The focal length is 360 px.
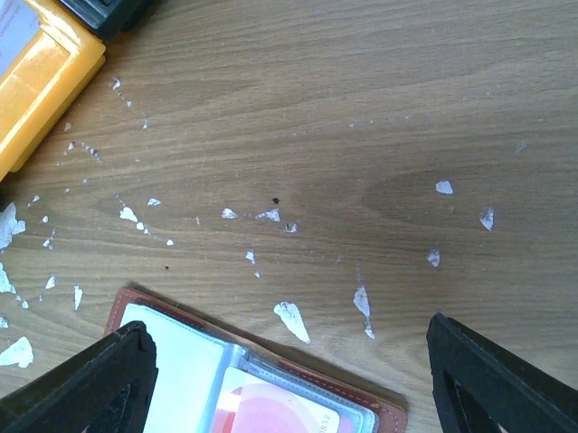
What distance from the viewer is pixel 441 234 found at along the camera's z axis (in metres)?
0.152

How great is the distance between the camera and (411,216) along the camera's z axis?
0.514 ft

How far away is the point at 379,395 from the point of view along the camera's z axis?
15.0cm

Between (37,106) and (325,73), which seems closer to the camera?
(325,73)

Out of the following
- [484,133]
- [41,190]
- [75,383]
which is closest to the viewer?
[75,383]

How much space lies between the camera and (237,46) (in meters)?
0.200

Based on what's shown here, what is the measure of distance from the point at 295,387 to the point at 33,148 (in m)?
0.229

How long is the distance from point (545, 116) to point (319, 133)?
97mm

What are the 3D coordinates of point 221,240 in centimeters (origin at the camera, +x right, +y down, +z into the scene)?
(-3.5, 1.2, 18.6)

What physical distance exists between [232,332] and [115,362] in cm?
10.5

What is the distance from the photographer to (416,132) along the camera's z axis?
16.1 cm

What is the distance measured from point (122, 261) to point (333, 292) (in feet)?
0.408

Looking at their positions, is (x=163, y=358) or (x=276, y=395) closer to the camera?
(x=276, y=395)

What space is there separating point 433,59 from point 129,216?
7.17 inches

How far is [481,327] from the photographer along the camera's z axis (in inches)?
5.58

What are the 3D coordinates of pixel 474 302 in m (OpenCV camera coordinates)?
(0.076, 0.035, 0.144)

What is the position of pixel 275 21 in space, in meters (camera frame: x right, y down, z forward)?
(-0.007, -0.108, 0.194)

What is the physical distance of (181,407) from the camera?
0.169 metres

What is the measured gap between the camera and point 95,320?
0.205 m

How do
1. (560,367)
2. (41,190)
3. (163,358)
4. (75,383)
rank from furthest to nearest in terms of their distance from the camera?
(41,190) → (163,358) → (560,367) → (75,383)

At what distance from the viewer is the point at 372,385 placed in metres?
0.152

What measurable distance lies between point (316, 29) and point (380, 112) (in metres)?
0.060

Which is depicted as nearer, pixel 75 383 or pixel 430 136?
pixel 75 383
